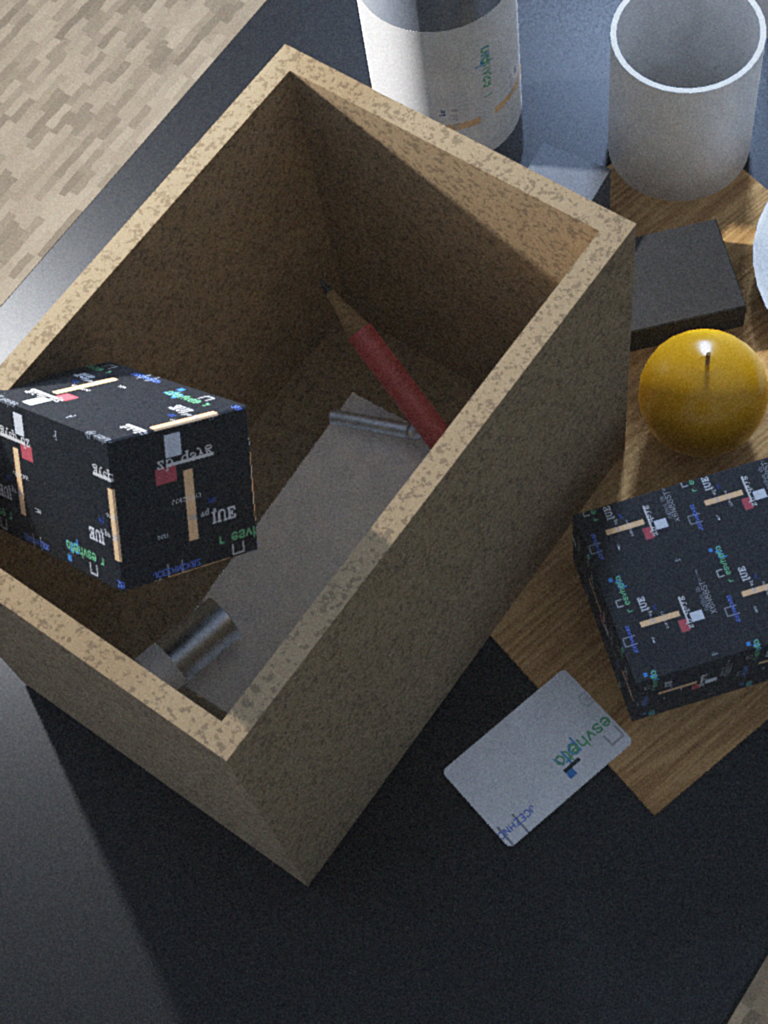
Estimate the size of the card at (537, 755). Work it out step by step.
Actual size ≈ 8.5 cm
Edge pixels: (476, 809), (597, 704)
Apparent size = √((597 − 476)² + (809 − 704)²) = 160 px
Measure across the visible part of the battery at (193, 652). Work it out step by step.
Actual size ≈ 2.5 cm
Edge pixels: (173, 627), (204, 666)
Apparent size = √((204 − 173)² + (666 − 627)²) = 50 px
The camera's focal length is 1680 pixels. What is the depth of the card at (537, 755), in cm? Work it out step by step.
Depth = focal length × actual size / apparent size = 1680 × 8.5 / 160 = 89.2 cm
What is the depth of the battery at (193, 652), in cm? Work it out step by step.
Depth = focal length × actual size / apparent size = 1680 × 2.5 / 50 = 84.0 cm
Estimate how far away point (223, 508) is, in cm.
70.8
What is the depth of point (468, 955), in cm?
83.9
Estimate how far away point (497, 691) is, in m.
0.90
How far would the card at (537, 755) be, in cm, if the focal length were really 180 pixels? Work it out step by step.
Depth = focal length × actual size / apparent size = 180 × 8.5 / 160 = 9.6 cm
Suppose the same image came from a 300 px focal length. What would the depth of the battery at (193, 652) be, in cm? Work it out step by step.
Depth = focal length × actual size / apparent size = 300 × 2.5 / 50 = 15.0 cm
